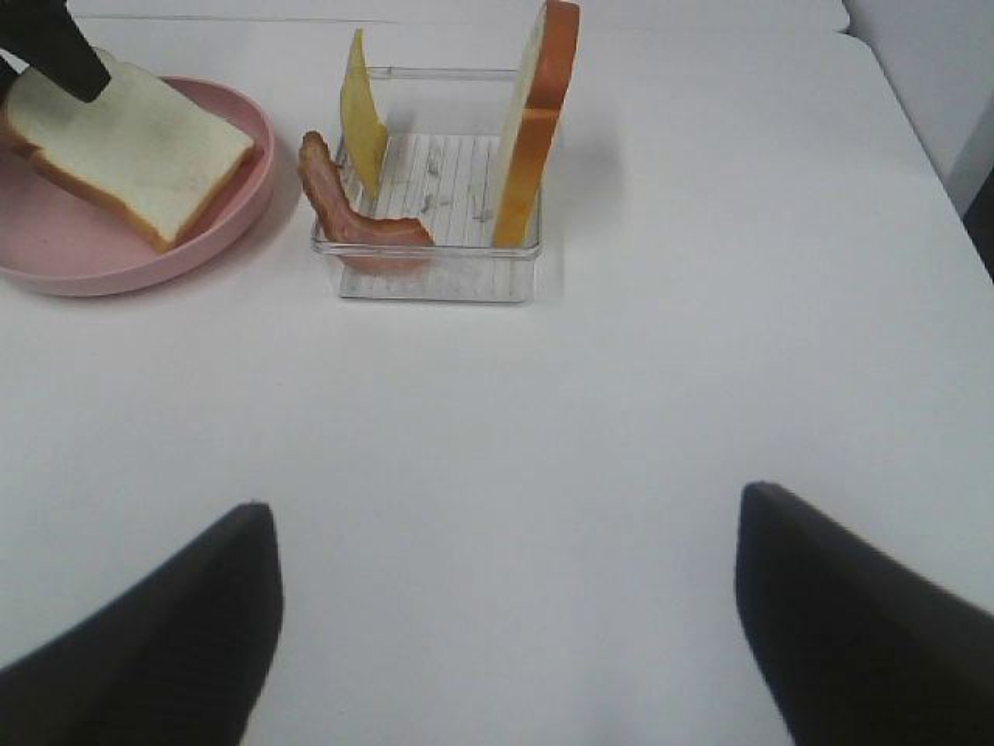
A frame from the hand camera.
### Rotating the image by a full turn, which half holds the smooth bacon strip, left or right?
left

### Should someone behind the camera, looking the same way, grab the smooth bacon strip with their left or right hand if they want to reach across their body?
right

